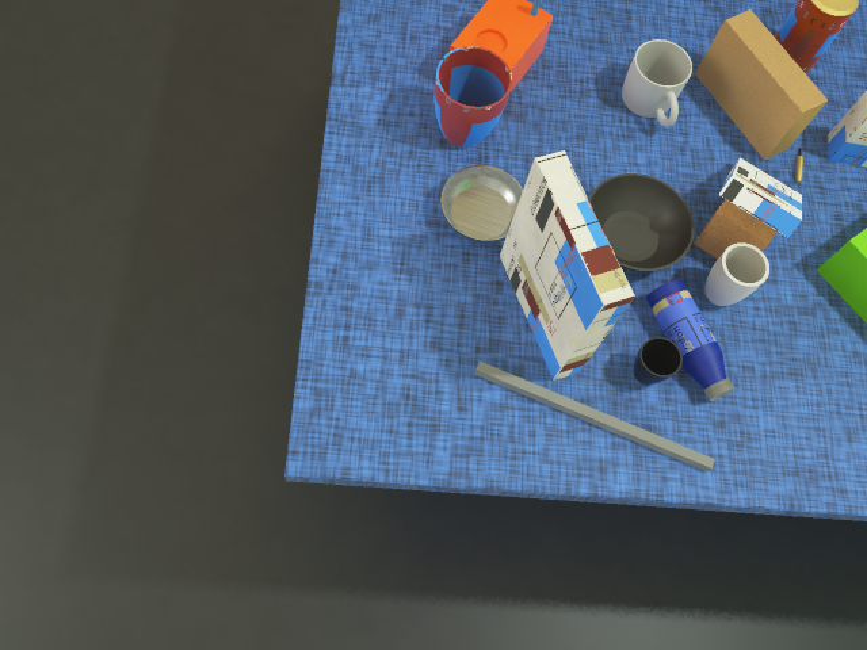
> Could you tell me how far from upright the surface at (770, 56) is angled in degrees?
~90 deg
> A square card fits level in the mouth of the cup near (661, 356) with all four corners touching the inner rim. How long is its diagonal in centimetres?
~4.3 cm
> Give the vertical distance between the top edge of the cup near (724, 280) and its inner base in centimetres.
~7.1 cm
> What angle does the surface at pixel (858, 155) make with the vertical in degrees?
~0 deg
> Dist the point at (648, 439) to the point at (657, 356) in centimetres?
~9.9 cm
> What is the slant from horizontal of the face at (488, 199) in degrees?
~0 deg
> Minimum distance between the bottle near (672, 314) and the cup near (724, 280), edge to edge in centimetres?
~2.8 cm
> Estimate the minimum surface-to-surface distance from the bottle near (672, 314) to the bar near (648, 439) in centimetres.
~6.1 cm
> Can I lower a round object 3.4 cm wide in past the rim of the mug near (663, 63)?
yes
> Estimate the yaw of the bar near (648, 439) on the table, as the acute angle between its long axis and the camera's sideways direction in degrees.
~22 deg
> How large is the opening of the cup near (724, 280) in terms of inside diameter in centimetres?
~4.7 cm
